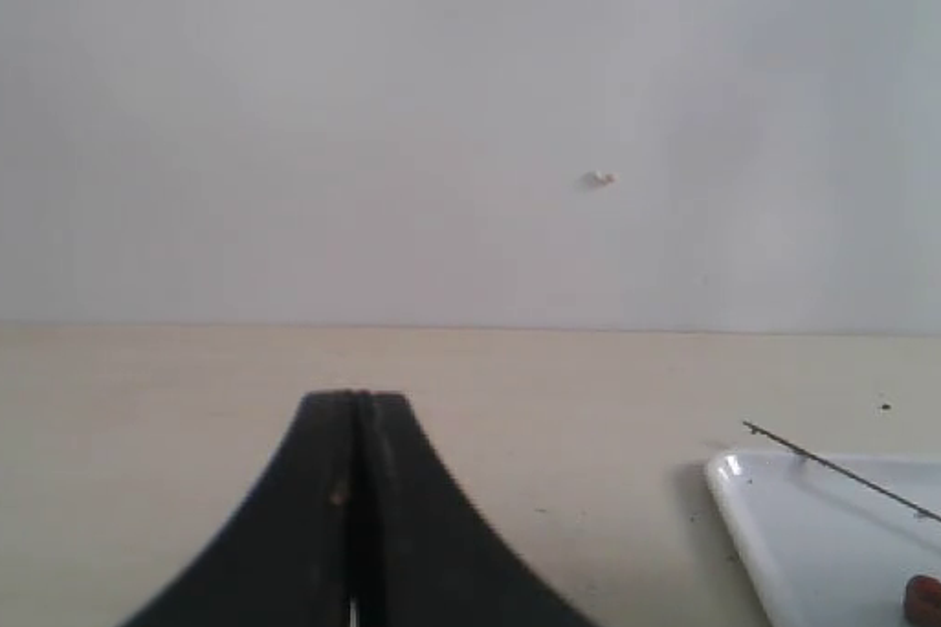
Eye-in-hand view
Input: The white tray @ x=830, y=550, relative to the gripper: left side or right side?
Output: Right, no doubt.
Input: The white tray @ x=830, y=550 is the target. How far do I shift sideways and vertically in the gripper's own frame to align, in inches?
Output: You'd move 9.4 inches to the right and 9.8 inches down.
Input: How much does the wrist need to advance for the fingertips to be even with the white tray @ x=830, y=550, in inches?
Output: The white tray @ x=830, y=550 is 10.7 inches ahead.
